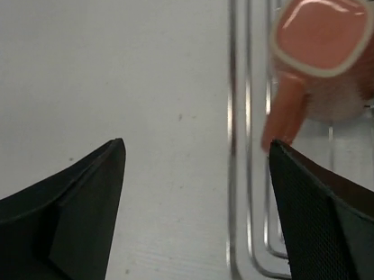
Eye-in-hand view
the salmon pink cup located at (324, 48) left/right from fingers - right: 2.6 in
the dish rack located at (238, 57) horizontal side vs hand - right
